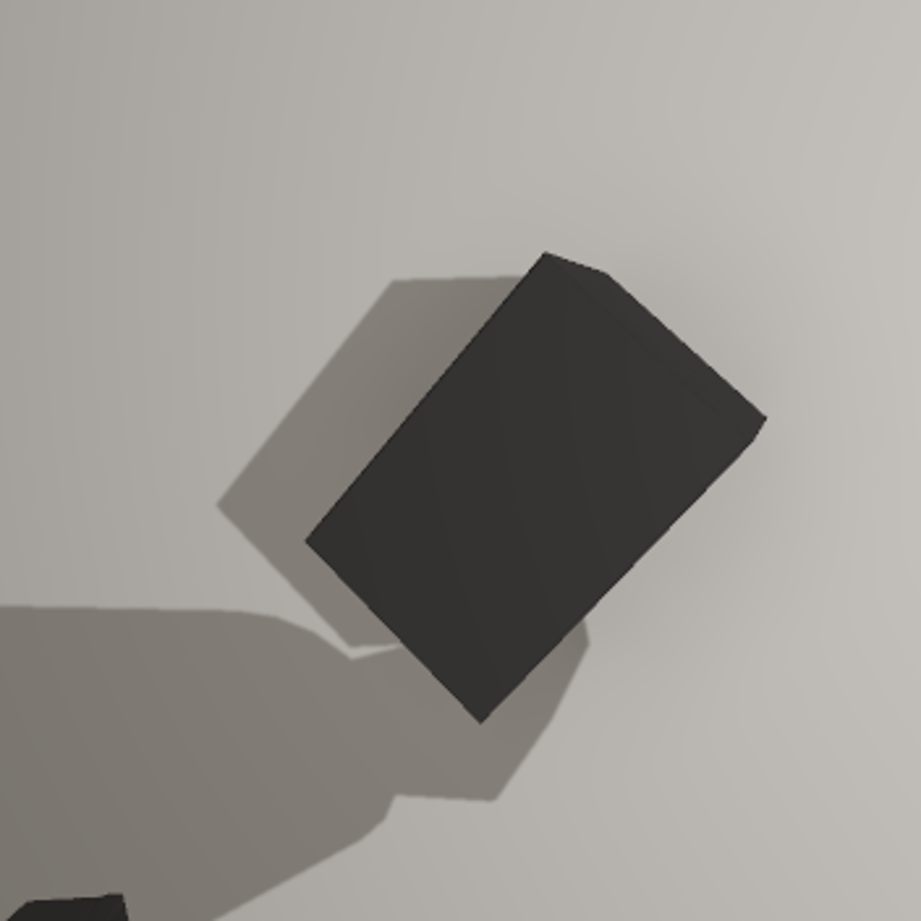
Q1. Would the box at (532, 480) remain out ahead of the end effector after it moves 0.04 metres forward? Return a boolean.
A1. True

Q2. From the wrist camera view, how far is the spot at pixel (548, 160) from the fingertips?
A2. 15 centimetres

